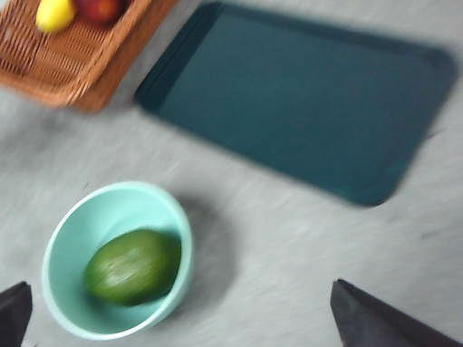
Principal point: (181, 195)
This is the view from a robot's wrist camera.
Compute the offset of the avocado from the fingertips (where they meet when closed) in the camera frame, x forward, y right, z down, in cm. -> (17.3, -3.7, 2.2)
